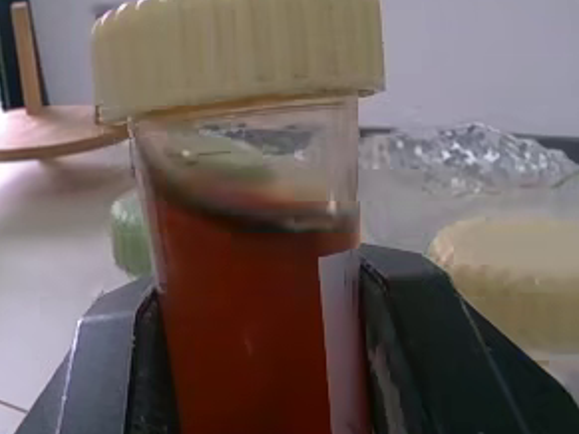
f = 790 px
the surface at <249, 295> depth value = 0.08m
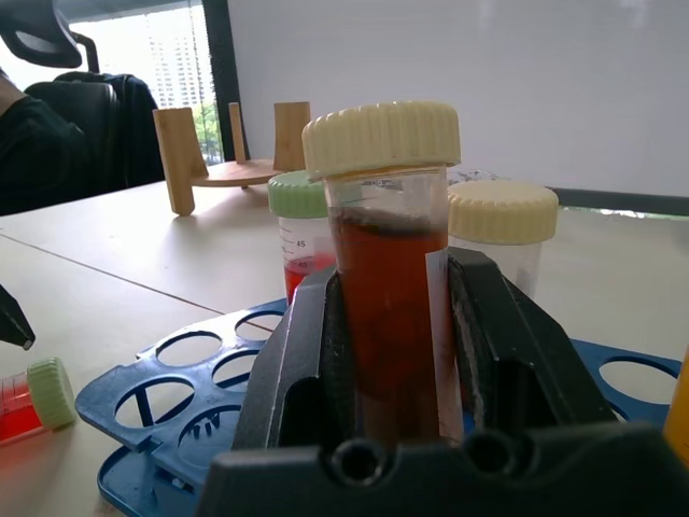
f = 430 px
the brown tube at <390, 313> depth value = 0.08m
